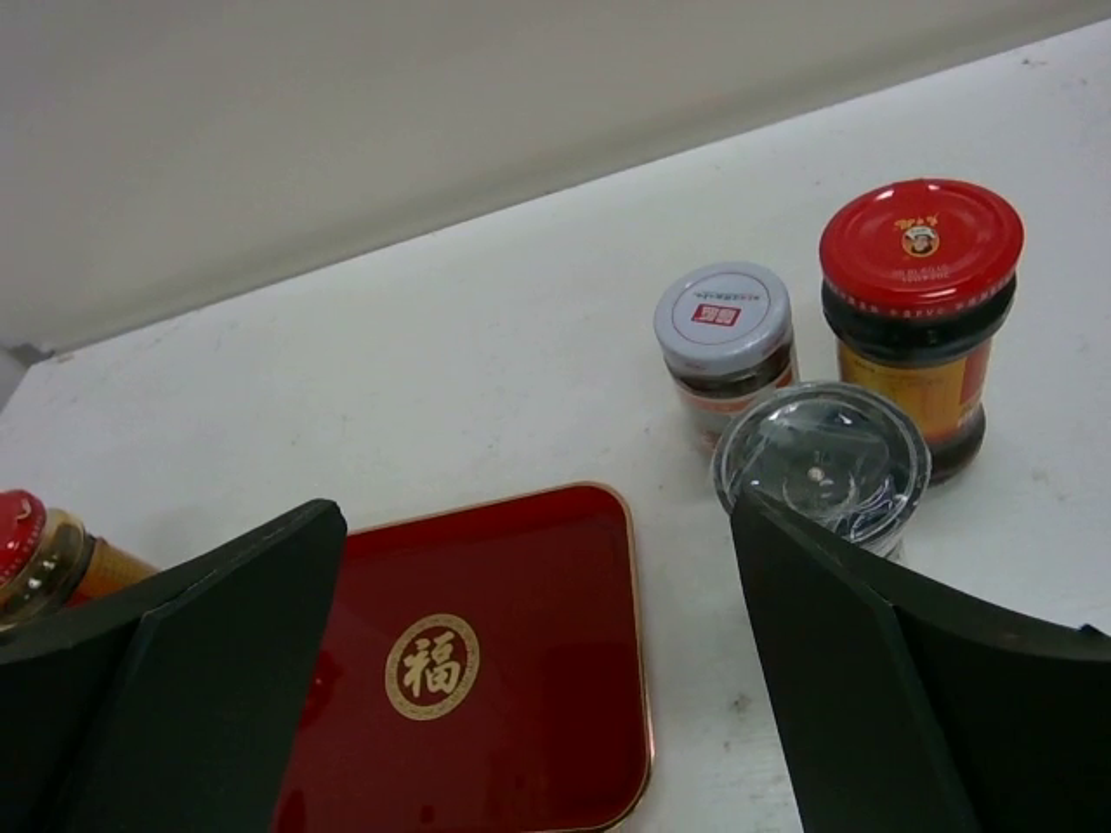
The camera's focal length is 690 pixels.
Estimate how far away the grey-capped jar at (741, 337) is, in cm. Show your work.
Real size ≈ 5.9 cm
Opposite edges: (670, 373), (791, 313)
Size in the image = sqrt((791 - 670)^2 + (373 - 313)^2) = 135 px
Distance = focal length * real size / size in the image = 690 * 5.9 / 135 = 30.2 cm
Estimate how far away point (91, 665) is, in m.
0.071
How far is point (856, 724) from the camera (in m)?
0.087
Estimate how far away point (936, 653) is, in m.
0.068
